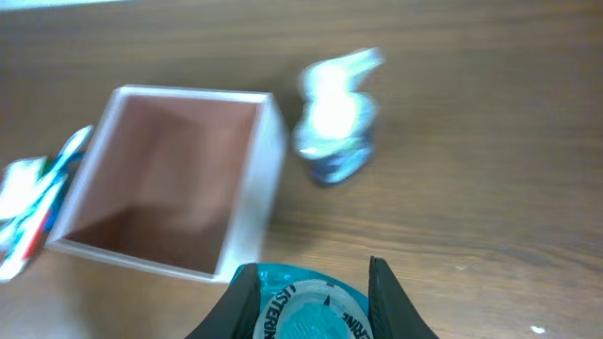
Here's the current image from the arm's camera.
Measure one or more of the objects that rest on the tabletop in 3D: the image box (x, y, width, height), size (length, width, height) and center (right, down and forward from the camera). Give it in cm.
clear plastic bottle: [294, 48, 89, 138], [19.6, 11.2, 16.7], [4.4, -9.7, 32.6] cm
white open box: [47, 86, 240, 196], [20.6, 20.0, 9.2], [-13.6, 1.6, 35.8] cm

